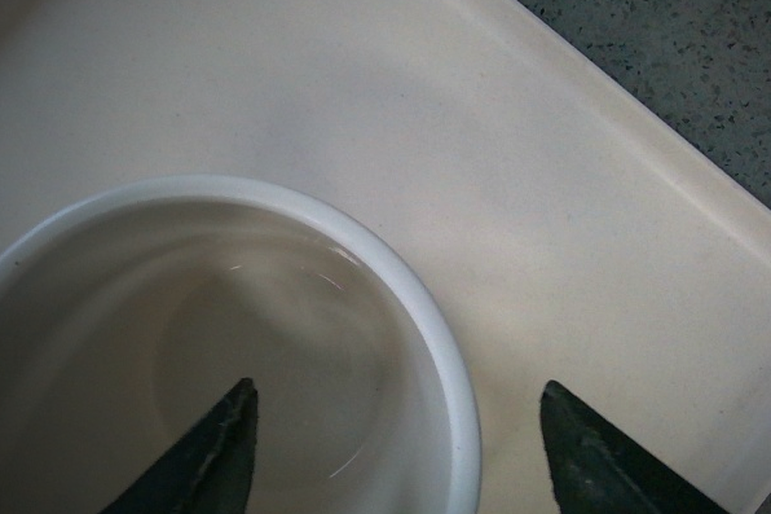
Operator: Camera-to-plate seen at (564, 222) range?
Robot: 177 mm.
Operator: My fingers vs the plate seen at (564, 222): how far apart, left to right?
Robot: 63 mm to the right.
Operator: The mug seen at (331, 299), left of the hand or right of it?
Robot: Left.
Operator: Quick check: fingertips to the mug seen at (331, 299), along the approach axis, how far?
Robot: 69 mm.
